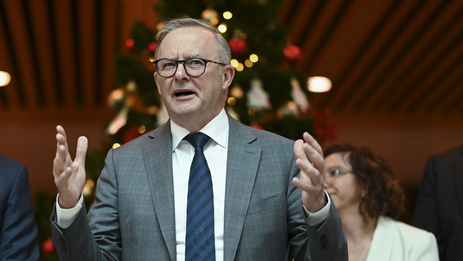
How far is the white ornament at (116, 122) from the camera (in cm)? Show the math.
Endpoints: (128, 108), (107, 134)
Actual size ≈ 24.4 cm
Apparent size = √((128 - 107)² + (134 - 108)²) = 33 px
Focal length ≈ 550 px
Depth = focal length · actual size / apparent size = 550 · 24.4 / 33 = 406.7 cm
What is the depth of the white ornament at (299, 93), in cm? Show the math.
Endpoints: (291, 79), (308, 109)
Actual size ≈ 24.7 cm
Apparent size = √((308 - 291)² + (109 - 79)²) = 34 px
Depth = focal length · actual size / apparent size = 550 · 24.7 / 34 = 399.6 cm
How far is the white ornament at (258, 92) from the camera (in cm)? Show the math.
Endpoints: (258, 78), (258, 109)
Actual size ≈ 20.7 cm
Apparent size = 109 - 78 = 31 px
Depth = focal length · actual size / apparent size = 550 · 20.7 / 31 = 367.3 cm
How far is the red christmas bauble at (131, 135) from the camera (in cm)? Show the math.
Endpoints: (123, 142), (139, 133)
Actual size ≈ 13.0 cm
Apparent size = √((139 - 123)² + (142 - 133)²) = 18 px
Depth = focal length · actual size / apparent size = 550 · 13.0 / 18 = 397.2 cm
